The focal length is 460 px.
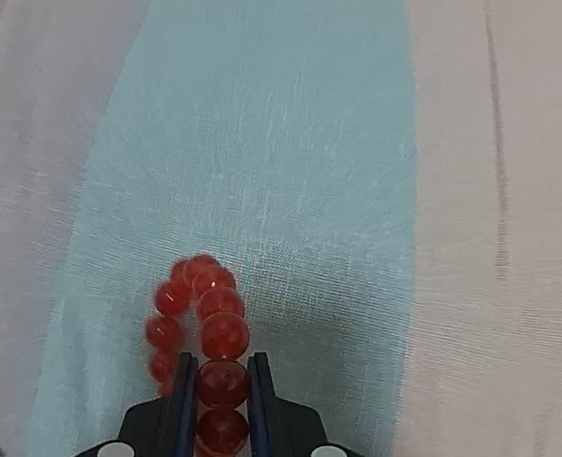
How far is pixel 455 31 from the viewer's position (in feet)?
0.753

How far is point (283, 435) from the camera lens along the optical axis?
0.278 feet

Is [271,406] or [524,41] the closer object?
[271,406]

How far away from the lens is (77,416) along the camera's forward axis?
6.18 inches

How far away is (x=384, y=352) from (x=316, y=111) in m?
0.110

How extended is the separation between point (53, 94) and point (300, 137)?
128 mm

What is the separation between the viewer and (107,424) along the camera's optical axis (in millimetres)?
157

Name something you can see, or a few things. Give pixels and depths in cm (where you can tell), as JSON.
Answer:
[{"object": "striped bed sheet", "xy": [326, 72], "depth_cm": 21.4}, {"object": "red bead bracelet", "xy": [208, 338]}]

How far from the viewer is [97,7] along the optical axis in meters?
0.229

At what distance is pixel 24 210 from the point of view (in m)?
0.184

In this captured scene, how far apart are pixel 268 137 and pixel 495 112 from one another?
119 mm

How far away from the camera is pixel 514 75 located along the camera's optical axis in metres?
0.221

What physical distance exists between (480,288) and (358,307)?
0.055 metres

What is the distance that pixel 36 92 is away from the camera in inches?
8.14

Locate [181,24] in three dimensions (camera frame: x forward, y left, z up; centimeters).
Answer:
(22.3, 5.1, 11.0)

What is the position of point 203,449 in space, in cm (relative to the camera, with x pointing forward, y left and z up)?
(11.2, 2.0, -6.0)

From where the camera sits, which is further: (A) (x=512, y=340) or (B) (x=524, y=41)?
(B) (x=524, y=41)

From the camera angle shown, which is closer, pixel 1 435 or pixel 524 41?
pixel 1 435
